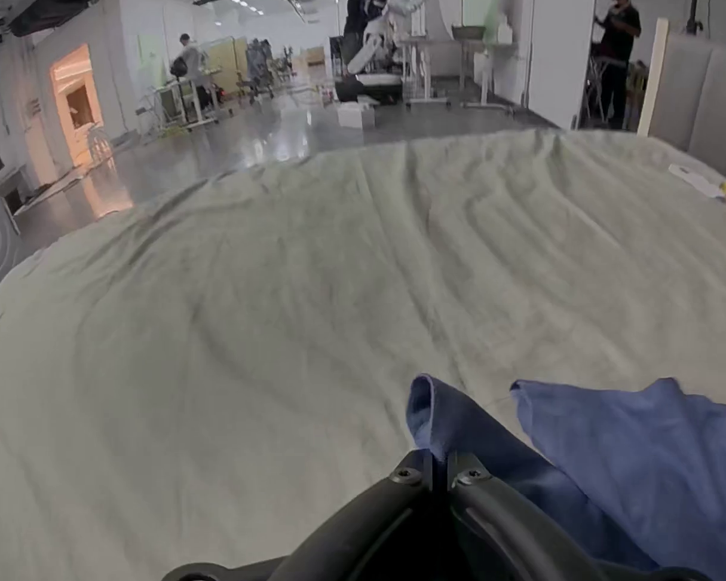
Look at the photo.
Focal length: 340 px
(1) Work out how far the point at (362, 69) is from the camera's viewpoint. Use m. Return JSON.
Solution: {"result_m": 3.200}
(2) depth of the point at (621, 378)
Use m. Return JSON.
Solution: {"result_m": 0.193}
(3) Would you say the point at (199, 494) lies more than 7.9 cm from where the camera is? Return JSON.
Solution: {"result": true}
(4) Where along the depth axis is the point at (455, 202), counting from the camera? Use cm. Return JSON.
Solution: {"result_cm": 41.8}
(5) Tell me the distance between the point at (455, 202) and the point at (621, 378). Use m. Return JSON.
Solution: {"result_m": 0.297}
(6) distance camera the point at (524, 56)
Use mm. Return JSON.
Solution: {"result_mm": 2510}
